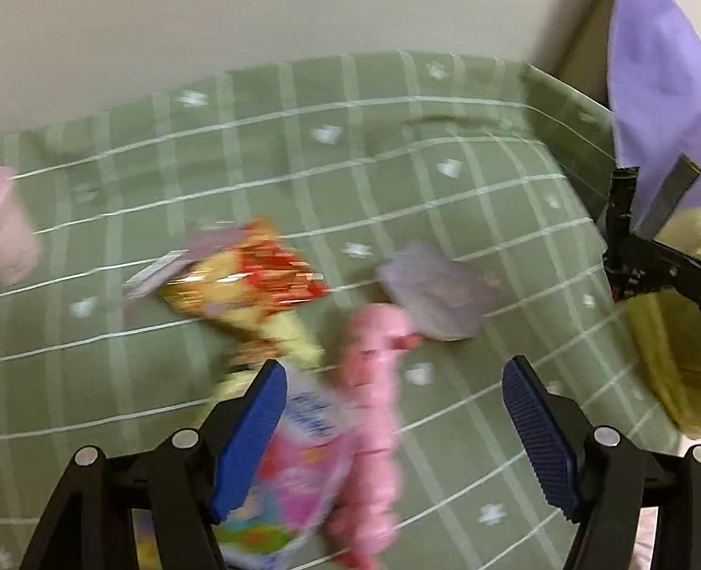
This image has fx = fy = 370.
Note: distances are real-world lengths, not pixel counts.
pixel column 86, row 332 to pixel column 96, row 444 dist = 2.6 inches
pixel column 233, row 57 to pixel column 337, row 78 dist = 3.2 inches
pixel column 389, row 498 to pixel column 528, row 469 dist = 4.2 inches
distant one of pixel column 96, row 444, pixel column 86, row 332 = Pixel column 86, row 332
